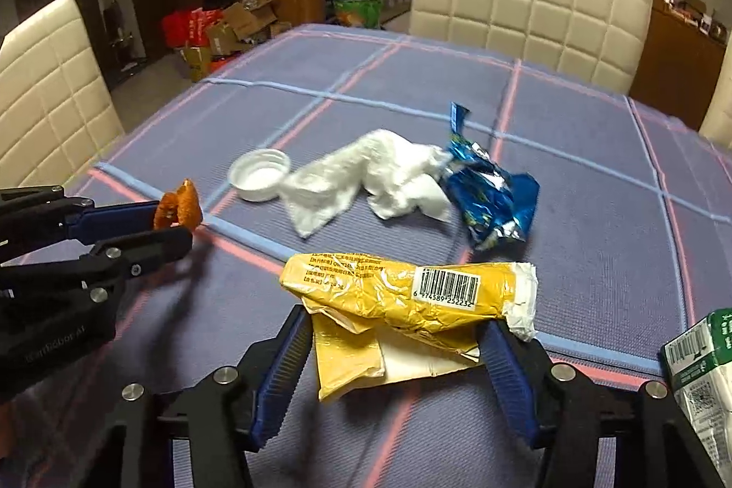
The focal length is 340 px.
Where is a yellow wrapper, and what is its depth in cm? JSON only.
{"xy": [386, 320], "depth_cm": 10.2}
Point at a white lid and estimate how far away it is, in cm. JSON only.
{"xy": [258, 172], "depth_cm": 20.1}
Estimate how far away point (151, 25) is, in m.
2.266
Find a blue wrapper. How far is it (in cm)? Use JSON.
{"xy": [496, 202], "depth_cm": 16.9}
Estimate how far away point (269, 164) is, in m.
0.205
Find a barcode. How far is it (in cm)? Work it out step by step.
Pixel: (453, 289)
Opposite edges: (414, 281), (477, 293)
Apparent span = sqrt((477 - 414)**2 + (293 - 281)**2) = 64 px
Real span ~ 2.0 cm
Depth = focal length * real span / apparent span = 340 * 2.0 / 64 = 10.6 cm
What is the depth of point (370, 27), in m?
2.262
